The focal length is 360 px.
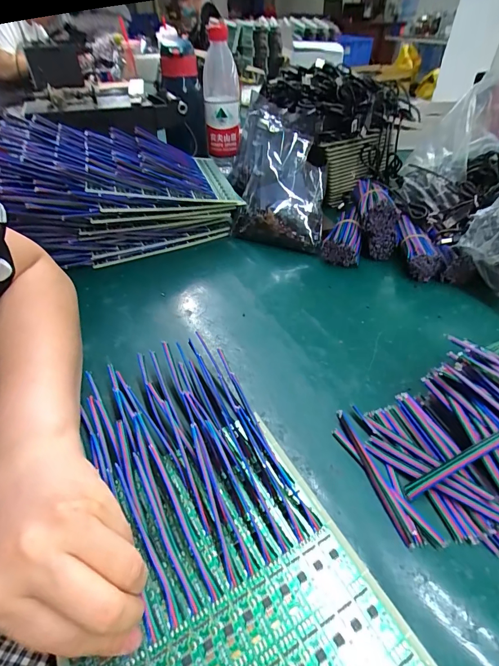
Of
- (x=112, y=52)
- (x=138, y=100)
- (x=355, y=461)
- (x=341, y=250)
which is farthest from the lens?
(x=112, y=52)

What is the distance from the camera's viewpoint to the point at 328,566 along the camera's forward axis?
0.703 feet

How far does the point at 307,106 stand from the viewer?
50.8 cm

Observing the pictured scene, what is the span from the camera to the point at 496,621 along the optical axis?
192mm

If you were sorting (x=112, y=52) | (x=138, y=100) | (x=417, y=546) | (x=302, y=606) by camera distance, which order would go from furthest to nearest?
(x=112, y=52)
(x=138, y=100)
(x=417, y=546)
(x=302, y=606)

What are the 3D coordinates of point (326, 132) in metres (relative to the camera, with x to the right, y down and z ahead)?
(0.108, -0.280, 0.499)

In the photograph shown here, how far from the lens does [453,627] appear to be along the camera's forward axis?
0.191 meters

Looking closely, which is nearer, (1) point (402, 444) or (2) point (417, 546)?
(2) point (417, 546)

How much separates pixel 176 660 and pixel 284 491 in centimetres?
10.6

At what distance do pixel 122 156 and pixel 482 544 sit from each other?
1.745 ft

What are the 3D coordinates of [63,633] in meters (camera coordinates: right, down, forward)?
(-0.081, 0.131, 0.156)

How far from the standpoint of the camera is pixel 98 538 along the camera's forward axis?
0.169 m

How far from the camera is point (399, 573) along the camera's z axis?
210mm

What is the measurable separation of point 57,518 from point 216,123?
648 mm

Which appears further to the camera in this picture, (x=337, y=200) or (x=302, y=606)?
(x=337, y=200)

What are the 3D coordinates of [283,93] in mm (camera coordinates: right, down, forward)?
(52, -369, 550)

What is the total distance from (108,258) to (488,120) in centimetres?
55.7

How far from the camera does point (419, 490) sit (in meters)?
0.241

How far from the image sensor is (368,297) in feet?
1.358

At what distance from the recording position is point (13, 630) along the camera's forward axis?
0.486 ft

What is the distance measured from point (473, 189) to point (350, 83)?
24.6 centimetres

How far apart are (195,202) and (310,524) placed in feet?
1.295

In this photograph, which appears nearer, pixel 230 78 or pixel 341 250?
pixel 341 250
